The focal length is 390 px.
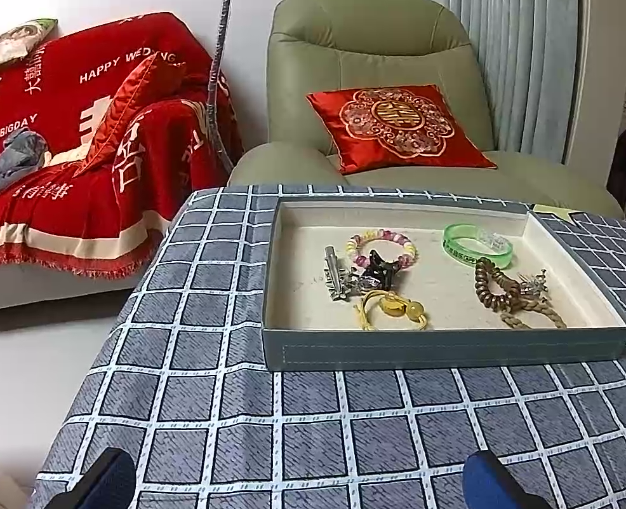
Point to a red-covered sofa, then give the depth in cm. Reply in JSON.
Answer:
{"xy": [65, 105], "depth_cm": 124.8}

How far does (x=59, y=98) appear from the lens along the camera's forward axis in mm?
1236

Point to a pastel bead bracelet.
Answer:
(385, 242)

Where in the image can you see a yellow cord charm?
(390, 311)

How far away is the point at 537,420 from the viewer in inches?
7.99

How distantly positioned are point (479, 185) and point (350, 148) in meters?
0.332

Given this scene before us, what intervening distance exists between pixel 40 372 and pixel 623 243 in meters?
1.421

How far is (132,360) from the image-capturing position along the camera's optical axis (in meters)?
0.244

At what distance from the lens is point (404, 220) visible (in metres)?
0.417

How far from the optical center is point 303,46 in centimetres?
119.0

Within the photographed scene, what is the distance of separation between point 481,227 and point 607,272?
0.563 ft

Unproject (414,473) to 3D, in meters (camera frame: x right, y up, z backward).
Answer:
(0.055, -0.112, -0.177)

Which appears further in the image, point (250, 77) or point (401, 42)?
point (250, 77)

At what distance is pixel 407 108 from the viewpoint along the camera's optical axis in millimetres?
1030

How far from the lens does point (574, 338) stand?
0.758ft

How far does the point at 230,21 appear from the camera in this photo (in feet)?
4.731

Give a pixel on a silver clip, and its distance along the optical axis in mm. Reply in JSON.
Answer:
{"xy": [333, 279], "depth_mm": 316}

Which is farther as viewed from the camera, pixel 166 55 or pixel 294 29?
pixel 166 55

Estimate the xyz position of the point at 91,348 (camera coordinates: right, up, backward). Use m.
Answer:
(-0.669, -0.256, -1.023)

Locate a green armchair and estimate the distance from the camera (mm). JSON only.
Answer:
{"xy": [369, 70], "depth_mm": 1199}

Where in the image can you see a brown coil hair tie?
[490,279]

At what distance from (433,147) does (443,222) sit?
0.616 meters

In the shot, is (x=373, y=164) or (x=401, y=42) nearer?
(x=373, y=164)
